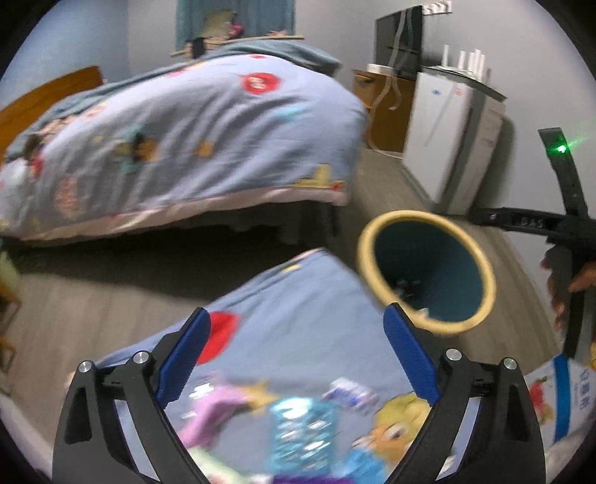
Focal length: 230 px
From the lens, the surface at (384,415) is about 0.203 meters away.
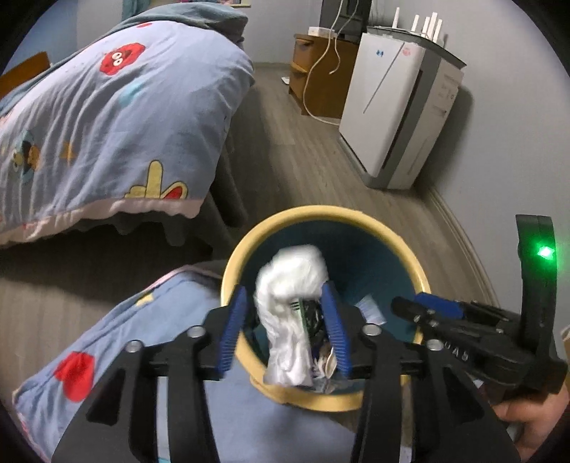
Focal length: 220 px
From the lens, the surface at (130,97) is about 0.164 meters away.
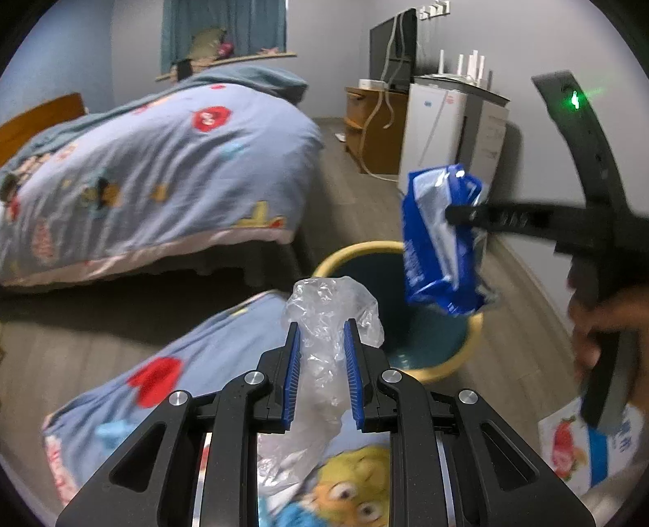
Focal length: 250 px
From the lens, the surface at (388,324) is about 0.519 meters away.
